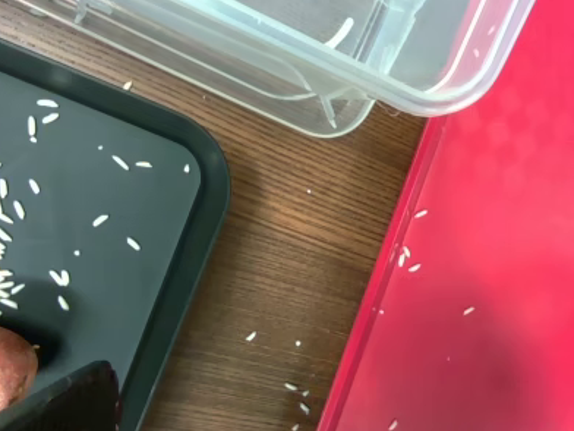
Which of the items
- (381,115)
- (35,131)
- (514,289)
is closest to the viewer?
(35,131)

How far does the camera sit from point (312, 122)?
0.212 metres

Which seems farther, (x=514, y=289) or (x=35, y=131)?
(x=514, y=289)

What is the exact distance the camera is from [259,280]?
0.220 metres

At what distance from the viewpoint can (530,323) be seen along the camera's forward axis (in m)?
0.246

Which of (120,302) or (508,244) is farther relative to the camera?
(508,244)

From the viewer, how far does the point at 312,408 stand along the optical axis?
23.3 centimetres

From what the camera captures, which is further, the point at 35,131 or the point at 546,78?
the point at 546,78

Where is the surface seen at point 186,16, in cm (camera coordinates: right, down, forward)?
(-3.8, -7.6, 18.9)

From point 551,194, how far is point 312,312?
141 mm

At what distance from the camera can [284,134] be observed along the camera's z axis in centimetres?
21.2

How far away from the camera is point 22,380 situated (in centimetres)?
18.8

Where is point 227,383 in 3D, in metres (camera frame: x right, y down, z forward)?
(-0.027, 0.077, 0.224)

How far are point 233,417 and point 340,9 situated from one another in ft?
0.624

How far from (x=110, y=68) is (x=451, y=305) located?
18.9 cm

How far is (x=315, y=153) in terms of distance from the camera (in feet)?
0.707

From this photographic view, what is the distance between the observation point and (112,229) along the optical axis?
20.4cm

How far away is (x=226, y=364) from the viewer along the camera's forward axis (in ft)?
0.731

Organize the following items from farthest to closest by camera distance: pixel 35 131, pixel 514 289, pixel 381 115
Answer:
1. pixel 514 289
2. pixel 381 115
3. pixel 35 131

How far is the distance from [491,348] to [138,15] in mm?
229

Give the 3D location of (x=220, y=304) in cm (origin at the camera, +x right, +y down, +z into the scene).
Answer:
(-2.9, 4.0, 21.9)

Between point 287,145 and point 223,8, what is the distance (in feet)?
0.352

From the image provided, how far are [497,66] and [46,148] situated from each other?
0.167 m
